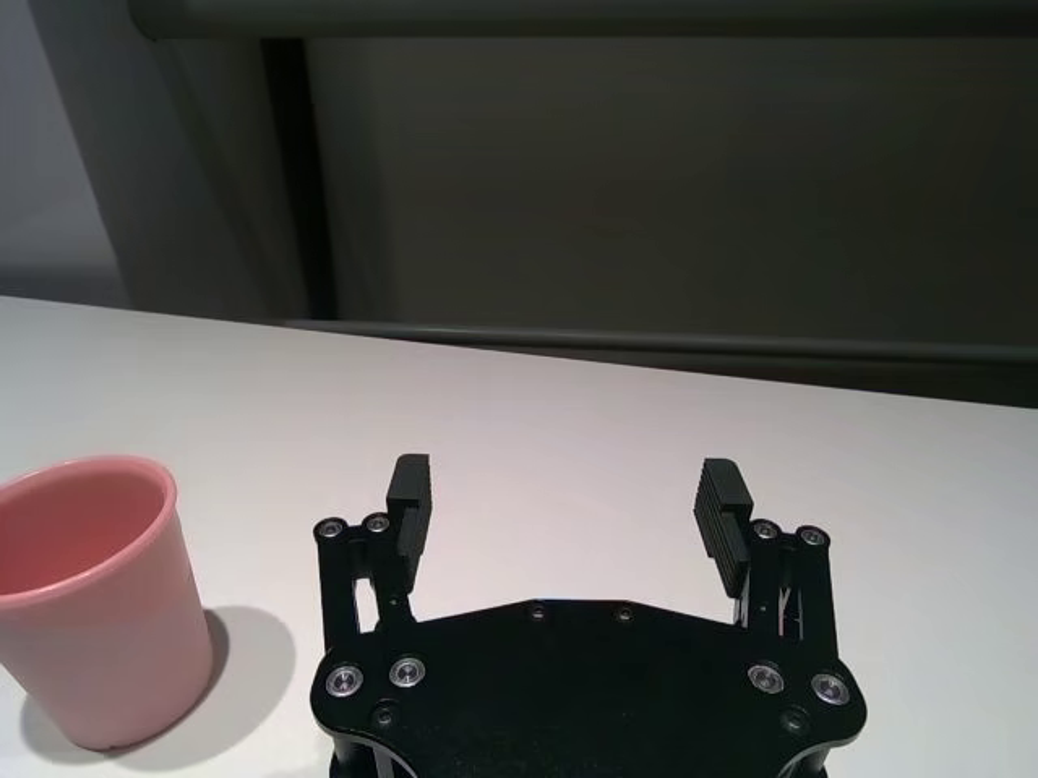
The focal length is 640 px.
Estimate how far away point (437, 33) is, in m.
0.60
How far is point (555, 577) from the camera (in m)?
0.29
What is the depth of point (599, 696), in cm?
10.2
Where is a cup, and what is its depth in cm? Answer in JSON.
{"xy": [96, 600], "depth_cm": 18.6}
